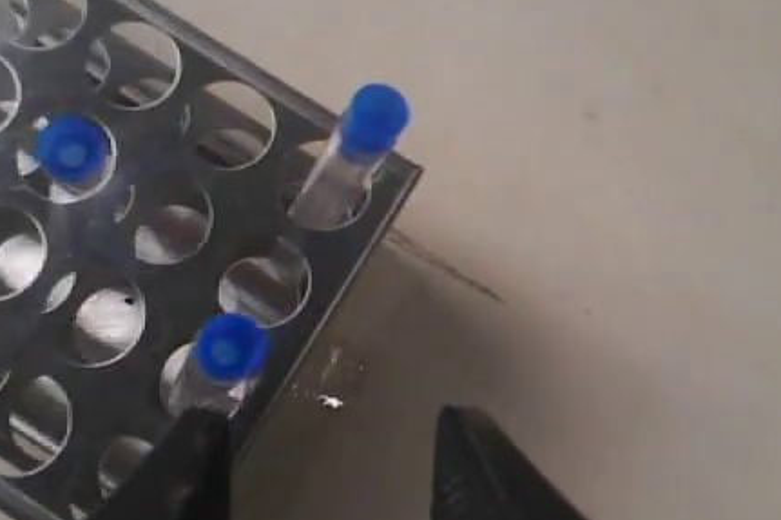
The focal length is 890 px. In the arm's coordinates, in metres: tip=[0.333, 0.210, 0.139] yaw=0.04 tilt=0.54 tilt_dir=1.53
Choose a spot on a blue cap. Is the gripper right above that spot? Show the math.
Blue cap: at (231, 345)
Spot straight below the gripper: (304, 431)
Offset right in the picture ≈ -0.017 m
Offset up in the picture ≈ 0.019 m
Picture right, in the arm's axes = (cos(yaw), sin(yaw)) = (cos(0.04), sin(0.04)) = (0.999, 0.040)
Picture up, in the arm's axes = (-sin(yaw), cos(yaw)) = (-0.040, 0.999)
Move = offset right * picture right + offset up * picture up = -0.017 * (0.999, 0.040) + 0.019 * (-0.040, 0.999) = (-0.018, 0.018) m
Target = tip + move = (0.333, 0.210) + (-0.018, 0.018) = (0.315, 0.228) m
Distance to move = sqrt((-0.018)^2 + 0.018^2) = 0.025 m
Lined up (within 0.02 m)? 0.025 >= 0.02, so no
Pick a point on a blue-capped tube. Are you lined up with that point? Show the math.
Blue-capped tube: at (332, 194)
Spot straight below the gripper: (304, 431)
Offset right in the picture ≈ 0.002 m
Offset up in the picture ≈ 0.054 m
Picture right, in the arm's axes = (cos(yaw), sin(yaw)) = (cos(0.04), sin(0.04)) = (0.999, 0.040)
Picture up, in the arm's axes = (-sin(yaw), cos(yaw)) = (-0.040, 0.999)
Move = offset right * picture right + offset up * picture up = 0.002 * (0.999, 0.040) + 0.054 * (-0.040, 0.999) = (0.000, 0.054) m
Target = tip + move = (0.333, 0.210) + (0.000, 0.054) = (0.333, 0.264) m
Distance to move = sqrt(0.000^2 + 0.054^2) = 0.054 m
Lined up (within 0.02 m)? 0.054 >= 0.02, so no
